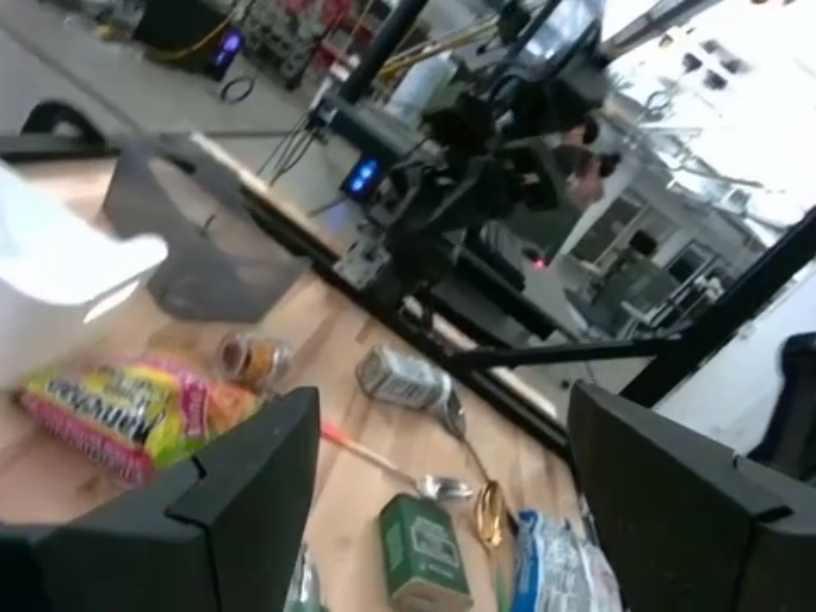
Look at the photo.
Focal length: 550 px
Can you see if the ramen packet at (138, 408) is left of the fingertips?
Yep
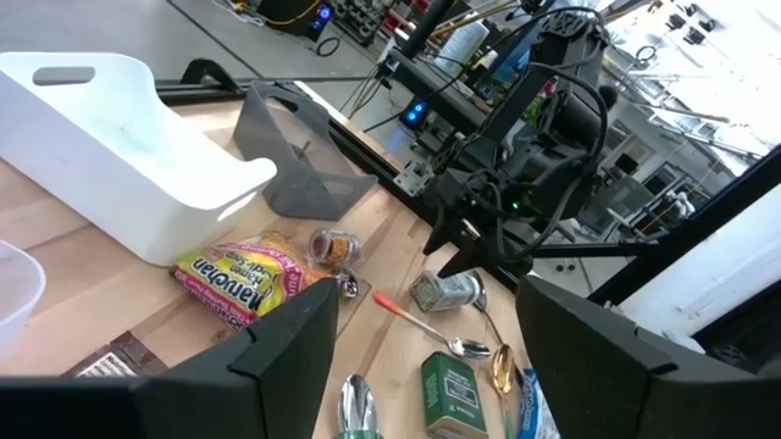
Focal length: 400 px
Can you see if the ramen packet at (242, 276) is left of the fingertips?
Yep
